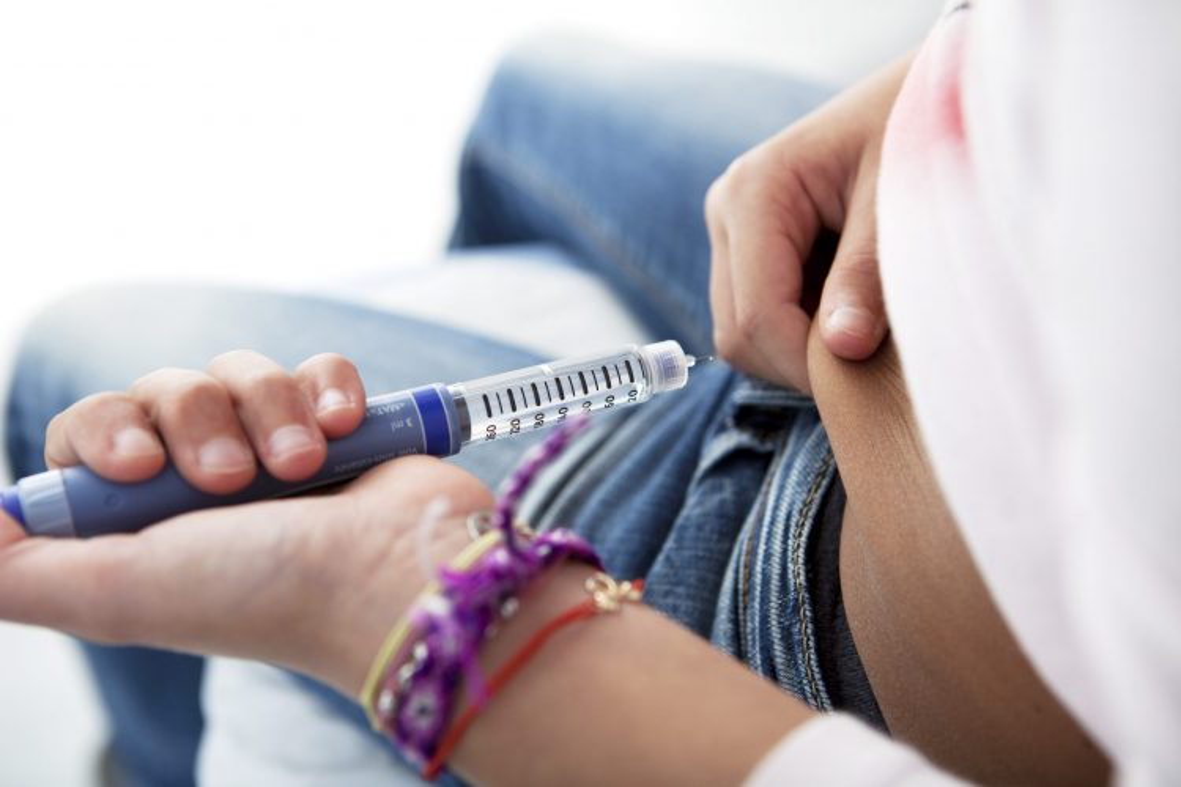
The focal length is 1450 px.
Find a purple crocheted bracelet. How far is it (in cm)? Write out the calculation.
Position in the image: (470, 617)
Endpoints: (394, 740), (583, 422)
Span in the image = √((583 - 394)² + (740 - 422)²) = 370 px
True span ≈ 7.2 cm
Depth = focal length · true span / span in the image = 1450 · 7.2 / 370 = 28.2 cm
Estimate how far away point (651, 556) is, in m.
0.42
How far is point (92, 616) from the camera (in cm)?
29.8
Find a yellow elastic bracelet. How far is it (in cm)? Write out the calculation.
Position in the image: (403, 625)
Endpoints: (359, 701), (490, 531)
Span in the image = √((490 - 359)² + (701 - 531)²) = 215 px
True span ≈ 4.2 cm
Depth = focal length · true span / span in the image = 1450 · 4.2 / 215 = 28.3 cm
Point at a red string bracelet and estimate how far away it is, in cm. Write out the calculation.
Position in the image: (518, 660)
Endpoints: (422, 770), (641, 580)
Span in the image = √((641 - 422)² + (770 - 580)²) = 290 px
True span ≈ 5.9 cm
Depth = focal length · true span / span in the image = 1450 · 5.9 / 290 = 29.5 cm
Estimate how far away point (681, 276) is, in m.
0.54
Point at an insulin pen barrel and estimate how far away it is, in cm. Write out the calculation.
Position in the image: (567, 389)
Endpoints: (463, 414), (693, 361)
Span in the image = √((693 - 463)² + (414 - 361)²) = 236 px
True span ≈ 6.0 cm
Depth = focal length · true span / span in the image = 1450 · 6.0 / 236 = 36.9 cm
